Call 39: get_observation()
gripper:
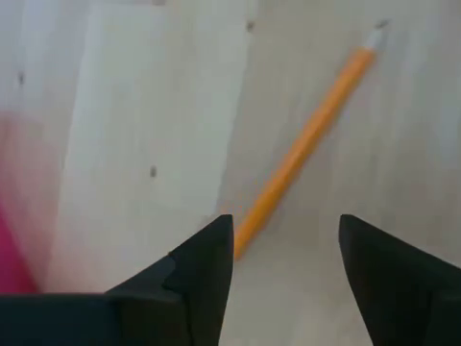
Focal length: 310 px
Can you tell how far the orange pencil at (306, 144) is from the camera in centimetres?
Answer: 13.4 cm
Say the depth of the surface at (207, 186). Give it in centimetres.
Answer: 15.2 cm
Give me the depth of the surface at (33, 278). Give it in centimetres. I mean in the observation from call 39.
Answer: 18.9 cm
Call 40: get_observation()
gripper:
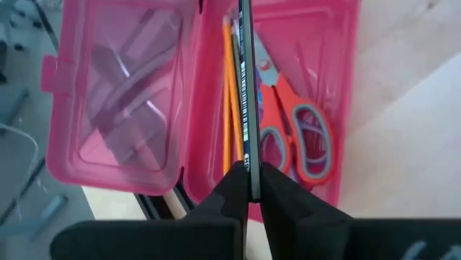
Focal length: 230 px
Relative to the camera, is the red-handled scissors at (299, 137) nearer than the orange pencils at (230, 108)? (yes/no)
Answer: yes
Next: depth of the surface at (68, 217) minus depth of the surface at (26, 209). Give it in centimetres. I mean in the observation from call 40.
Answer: -27.7 cm
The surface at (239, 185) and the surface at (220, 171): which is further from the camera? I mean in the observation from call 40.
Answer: the surface at (220, 171)
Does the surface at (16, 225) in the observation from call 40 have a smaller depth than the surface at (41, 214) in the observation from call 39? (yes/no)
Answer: no
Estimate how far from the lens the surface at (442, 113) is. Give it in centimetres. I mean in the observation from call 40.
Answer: 17.3 cm
